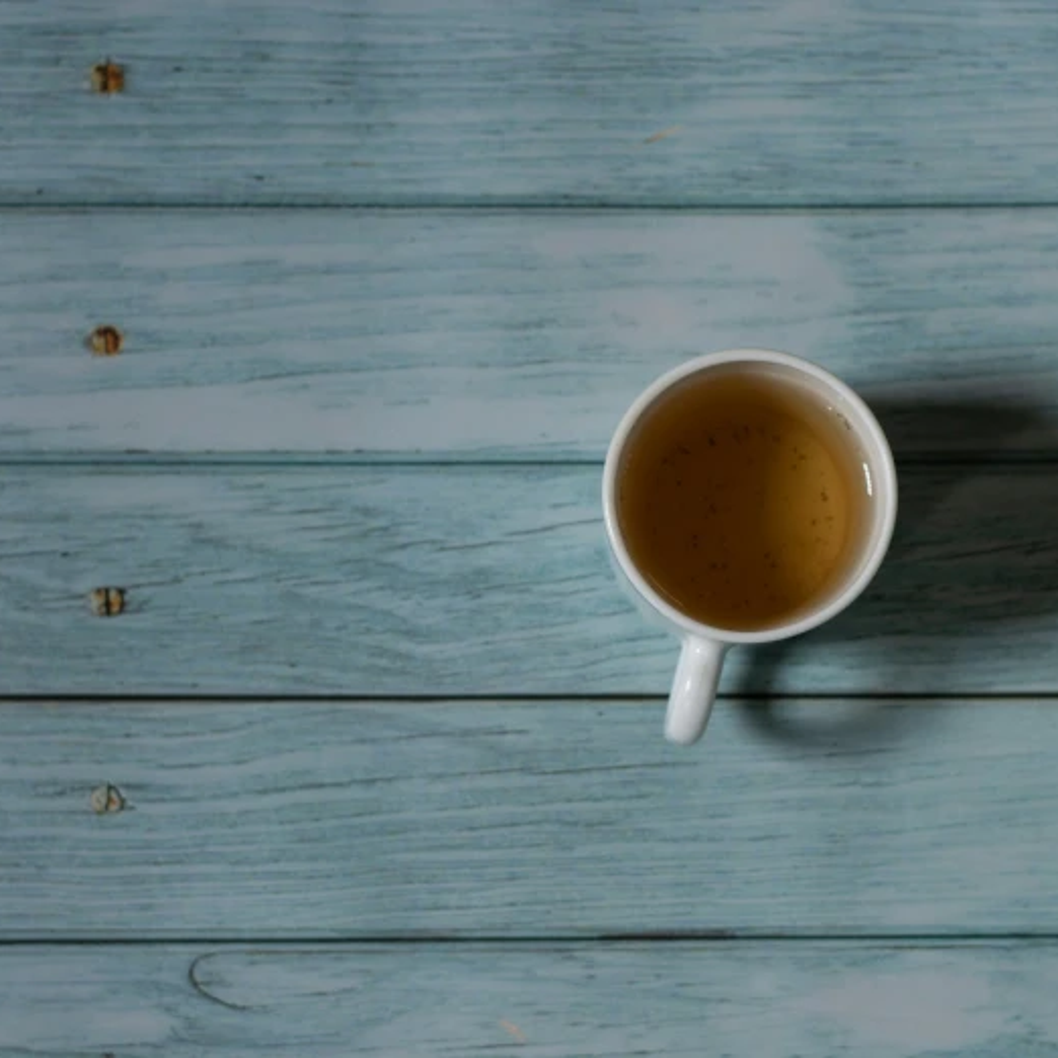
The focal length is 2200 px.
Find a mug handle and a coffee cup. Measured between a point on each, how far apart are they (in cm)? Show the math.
Mug handle: at (694, 690), depth ≈ 54.8 cm
Coffee cup: at (744, 507), depth ≈ 57.1 cm
Offset in the image plane ≈ 4.8 cm
Depth offset = 57.1 - 54.8 = 2.3 cm
Distance = sqrt(offset in the image plane^2 + depth offset^2) = sqrt(4.8^2 + 2.3^2) = 5.3 cm
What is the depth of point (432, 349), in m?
0.60
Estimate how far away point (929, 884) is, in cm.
60.0
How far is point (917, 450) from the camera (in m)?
0.60
